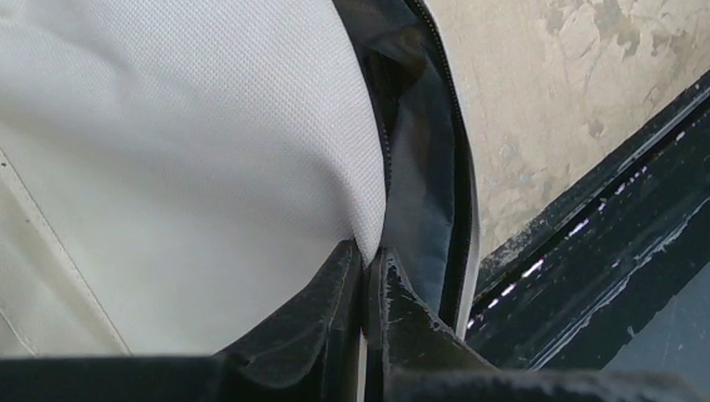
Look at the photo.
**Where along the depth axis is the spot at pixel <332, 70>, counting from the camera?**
Its depth is about 16.5cm.

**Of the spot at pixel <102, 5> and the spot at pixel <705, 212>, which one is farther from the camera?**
Looks like the spot at pixel <705, 212>.

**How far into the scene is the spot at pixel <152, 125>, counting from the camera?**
I'd estimate 21.1cm.

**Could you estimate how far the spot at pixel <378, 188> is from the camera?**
Around 15.7cm.

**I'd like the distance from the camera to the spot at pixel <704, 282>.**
Its depth is about 42.5cm.

